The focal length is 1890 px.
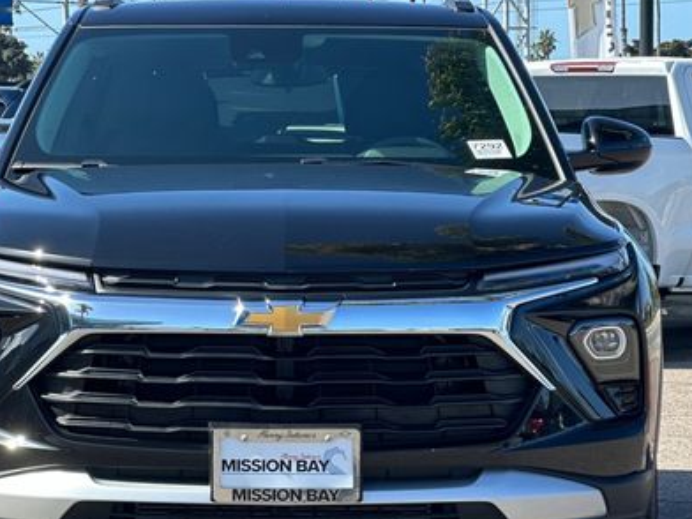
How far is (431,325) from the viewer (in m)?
4.73

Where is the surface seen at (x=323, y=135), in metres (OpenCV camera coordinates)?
(-0.07, -0.40, 6.15)

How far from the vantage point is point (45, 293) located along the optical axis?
478cm

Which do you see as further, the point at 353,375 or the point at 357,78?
the point at 357,78

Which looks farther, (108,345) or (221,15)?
(221,15)

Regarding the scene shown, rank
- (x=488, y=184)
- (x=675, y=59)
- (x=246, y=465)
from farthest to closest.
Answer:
(x=675, y=59), (x=488, y=184), (x=246, y=465)

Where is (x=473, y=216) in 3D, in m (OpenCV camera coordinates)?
(0.35, -0.12, 5.15)

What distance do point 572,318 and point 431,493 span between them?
590 millimetres

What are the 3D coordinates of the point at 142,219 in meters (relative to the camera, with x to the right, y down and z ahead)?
(-0.54, -0.11, 5.02)

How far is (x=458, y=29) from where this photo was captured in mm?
6707

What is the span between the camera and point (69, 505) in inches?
185

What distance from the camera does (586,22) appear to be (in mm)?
25494

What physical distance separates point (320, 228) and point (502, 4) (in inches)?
2547

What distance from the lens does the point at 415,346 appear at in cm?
476

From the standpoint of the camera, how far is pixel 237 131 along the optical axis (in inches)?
241

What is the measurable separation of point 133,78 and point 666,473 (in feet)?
10.8

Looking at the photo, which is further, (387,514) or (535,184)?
(535,184)

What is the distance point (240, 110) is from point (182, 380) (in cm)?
170

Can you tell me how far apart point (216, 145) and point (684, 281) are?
7683 millimetres

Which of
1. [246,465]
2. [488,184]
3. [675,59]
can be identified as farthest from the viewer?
[675,59]

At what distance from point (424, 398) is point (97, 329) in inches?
32.9

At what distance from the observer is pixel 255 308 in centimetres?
471

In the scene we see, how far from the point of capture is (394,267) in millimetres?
4804
